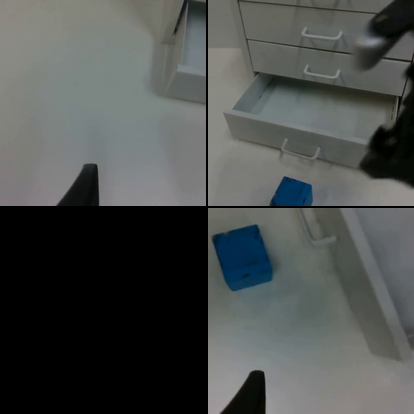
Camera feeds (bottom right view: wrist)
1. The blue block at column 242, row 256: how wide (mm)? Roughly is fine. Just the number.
49
